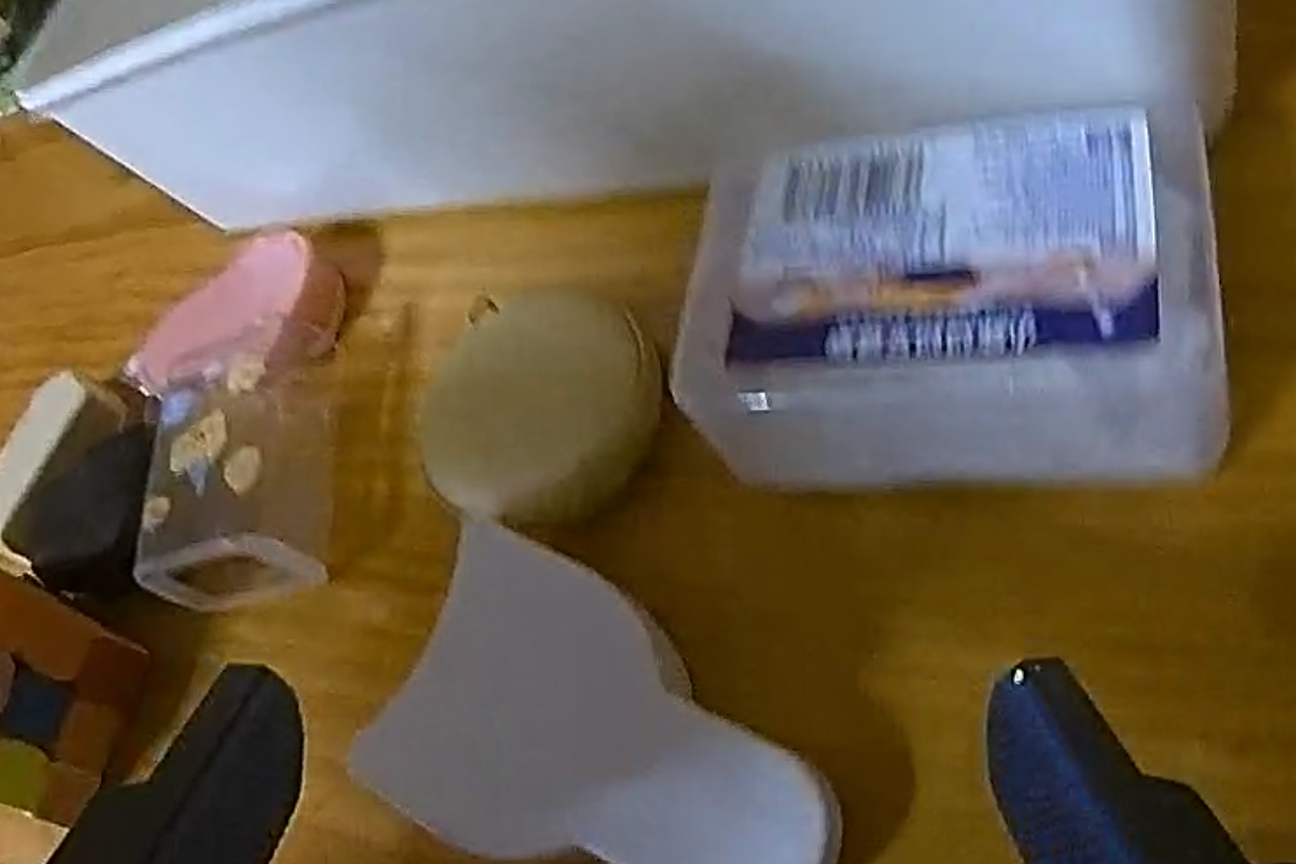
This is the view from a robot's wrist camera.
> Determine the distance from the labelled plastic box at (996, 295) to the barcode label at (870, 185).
0.033 m
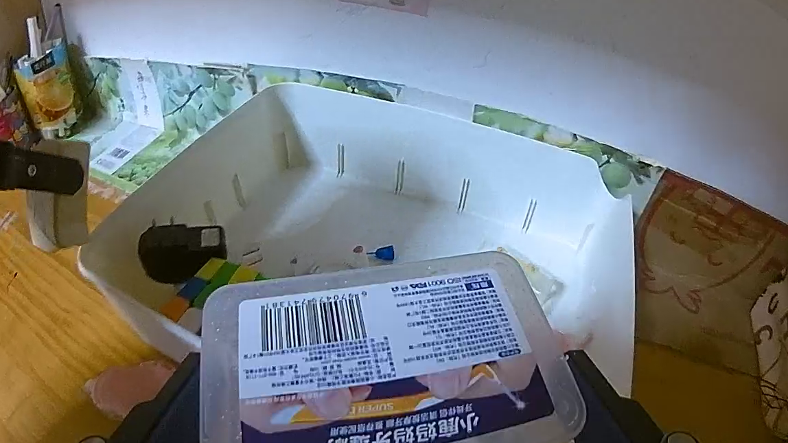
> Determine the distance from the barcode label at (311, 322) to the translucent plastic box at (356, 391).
0.021 m
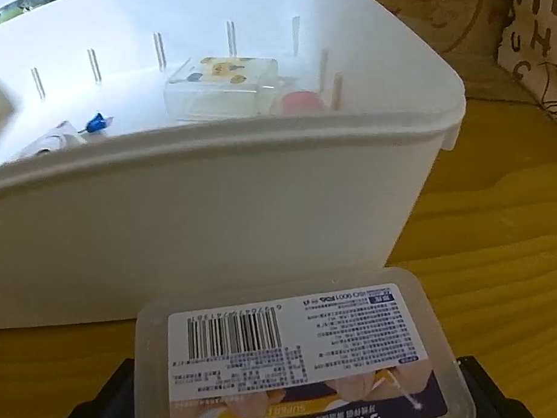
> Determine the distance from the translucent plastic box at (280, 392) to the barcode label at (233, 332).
0.022 m
